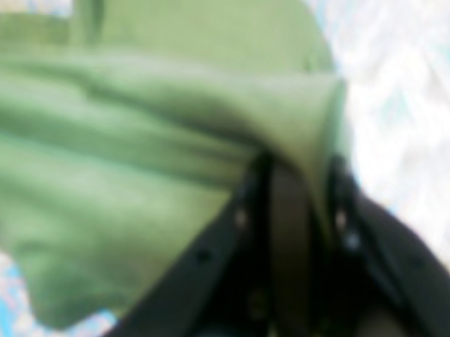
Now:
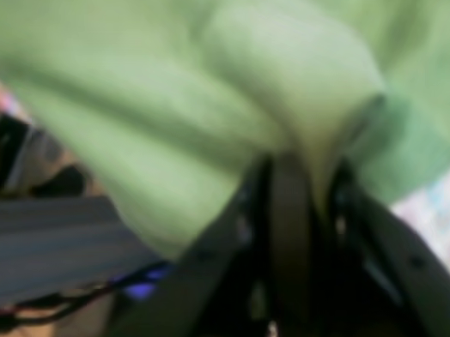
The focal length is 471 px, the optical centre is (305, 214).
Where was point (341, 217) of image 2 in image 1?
on the gripper
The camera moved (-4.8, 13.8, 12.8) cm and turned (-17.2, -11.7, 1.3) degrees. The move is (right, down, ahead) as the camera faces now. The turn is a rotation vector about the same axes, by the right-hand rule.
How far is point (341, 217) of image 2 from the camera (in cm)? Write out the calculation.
In image 1: it moves with the camera, so can't triangulate
Depth by eye ~ 9.7 cm
